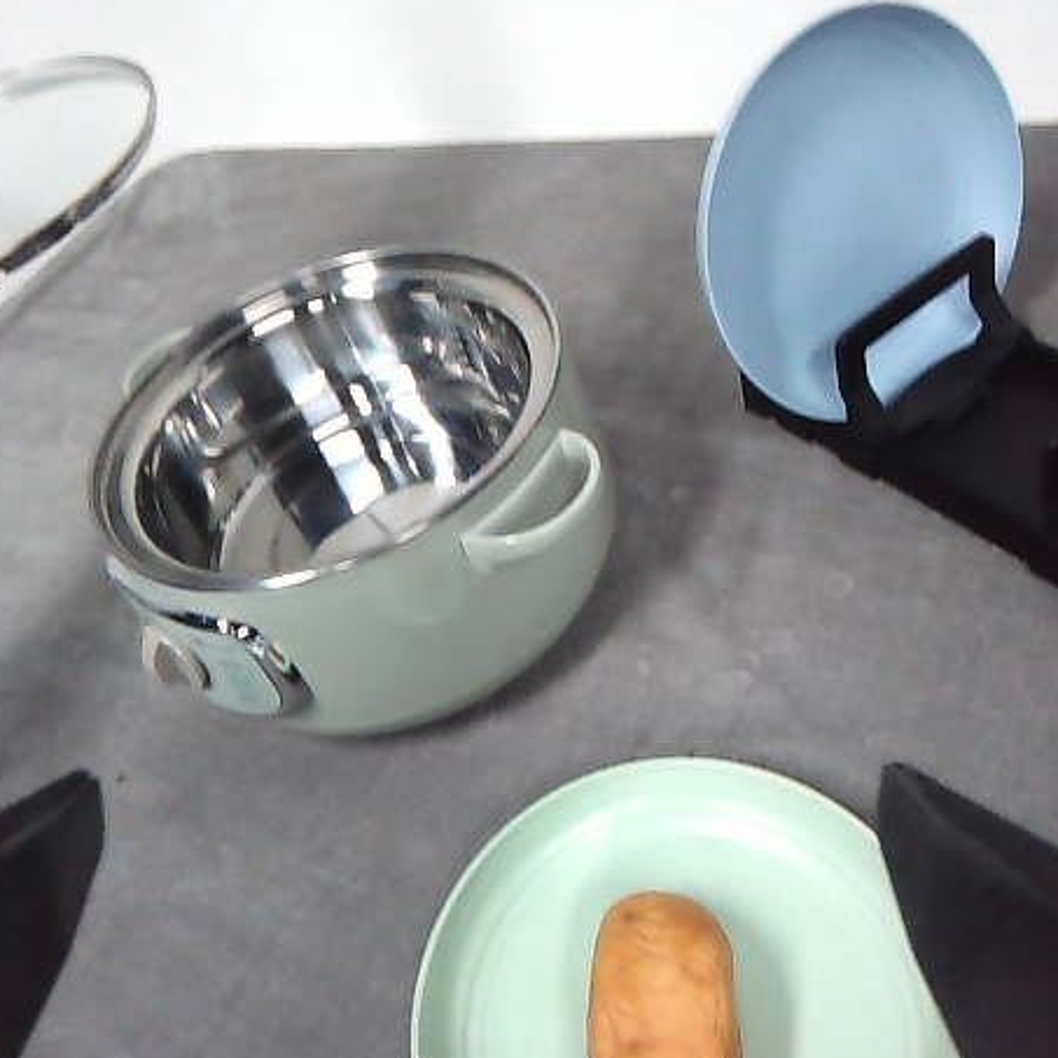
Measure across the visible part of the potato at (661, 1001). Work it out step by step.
Actual span ≈ 4.9 cm
Edges: (589, 1001), (734, 1001)
Span in pixels = 734 − 589 = 145 px
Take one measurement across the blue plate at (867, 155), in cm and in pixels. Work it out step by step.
Actual span ≈ 18.8 cm
Edges: (715, 315), (998, 78)
Span in pixels = √((998 − 715)² + (315 − 78)²) = 369 px
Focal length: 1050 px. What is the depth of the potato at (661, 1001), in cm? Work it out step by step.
Distance from the camera = focal length × actual span / span in pixels = 1050 × 4.9 / 145 = 35.5 cm
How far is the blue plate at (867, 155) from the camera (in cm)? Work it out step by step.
Distance from the camera = focal length × actual span / span in pixels = 1050 × 18.8 / 369 = 53.5 cm
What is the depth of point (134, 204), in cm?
106.0
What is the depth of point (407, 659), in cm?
46.2
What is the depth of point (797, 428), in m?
0.58
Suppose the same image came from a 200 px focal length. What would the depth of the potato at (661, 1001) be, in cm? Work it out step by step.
Distance from the camera = focal length × actual span / span in pixels = 200 × 4.9 / 145 = 6.8 cm
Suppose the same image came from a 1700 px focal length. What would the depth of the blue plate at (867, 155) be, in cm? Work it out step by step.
Distance from the camera = focal length × actual span / span in pixels = 1700 × 18.8 / 369 = 86.6 cm
